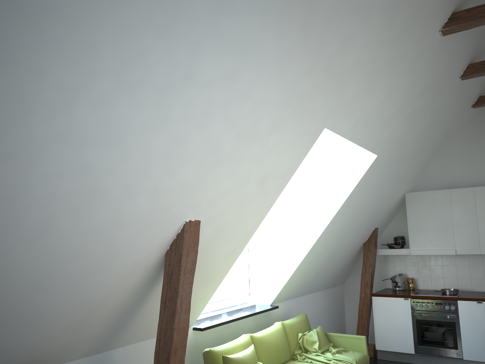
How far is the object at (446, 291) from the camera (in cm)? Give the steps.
Edges: (434, 291), (459, 291)
Physical span ≈ 34.4 cm
Span in pixels = 459 - 434 = 25 px
Focal length ≈ 420 px
Distance from the camera = focal length × physical span / span in pixels = 420 × 34.4 / 25 = 577.9 cm
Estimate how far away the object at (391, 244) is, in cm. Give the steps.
Edges: (381, 243), (404, 246)
Physical span ≈ 35.3 cm
Span in pixels = √((404 - 381)² + (246 - 243)²) = 23 px
Distance from the camera = focal length × physical span / span in pixels = 420 × 35.3 / 23 = 644.6 cm
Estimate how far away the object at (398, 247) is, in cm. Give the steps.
Edges: (386, 245), (404, 247)
Physical span ≈ 26.5 cm
Span in pixels = √((404 - 386)² + (247 - 245)²) = 18 px
Distance from the camera = focal length × physical span / span in pixels = 420 × 26.5 / 18 = 618.3 cm
